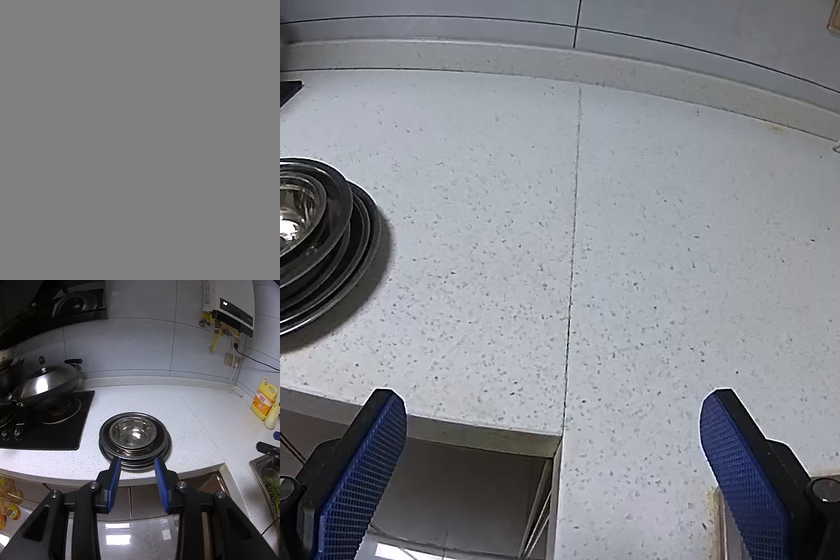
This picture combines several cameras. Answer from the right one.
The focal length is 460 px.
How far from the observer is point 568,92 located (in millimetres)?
623

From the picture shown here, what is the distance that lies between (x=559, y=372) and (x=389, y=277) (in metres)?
0.158

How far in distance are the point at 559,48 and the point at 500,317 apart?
0.478 metres

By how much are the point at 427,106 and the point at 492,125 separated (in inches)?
3.99

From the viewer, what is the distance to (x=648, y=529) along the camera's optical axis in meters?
0.245

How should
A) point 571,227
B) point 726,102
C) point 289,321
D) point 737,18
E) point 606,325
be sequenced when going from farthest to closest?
1. point 726,102
2. point 737,18
3. point 571,227
4. point 606,325
5. point 289,321

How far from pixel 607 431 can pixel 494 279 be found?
15.3cm

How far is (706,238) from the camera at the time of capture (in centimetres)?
43.7

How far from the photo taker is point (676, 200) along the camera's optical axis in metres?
0.472

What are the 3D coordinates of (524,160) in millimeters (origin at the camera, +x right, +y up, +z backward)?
(-38, 130, -489)

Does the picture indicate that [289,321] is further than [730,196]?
No

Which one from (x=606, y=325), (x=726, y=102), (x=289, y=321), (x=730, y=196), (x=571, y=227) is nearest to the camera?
(x=289, y=321)

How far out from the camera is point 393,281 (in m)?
0.351

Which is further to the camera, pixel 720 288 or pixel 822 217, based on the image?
pixel 822 217

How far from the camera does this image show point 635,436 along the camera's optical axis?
0.947ft

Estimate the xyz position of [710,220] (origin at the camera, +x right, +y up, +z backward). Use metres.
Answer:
(0.158, 0.061, -0.458)

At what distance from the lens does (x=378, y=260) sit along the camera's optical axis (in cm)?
36.6

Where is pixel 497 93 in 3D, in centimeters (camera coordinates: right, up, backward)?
(-8.7, 26.1, -59.8)

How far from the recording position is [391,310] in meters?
0.332

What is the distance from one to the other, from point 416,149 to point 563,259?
0.750 ft

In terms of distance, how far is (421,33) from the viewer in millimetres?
615

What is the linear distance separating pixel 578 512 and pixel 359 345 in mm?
190

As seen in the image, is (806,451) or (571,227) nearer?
(806,451)
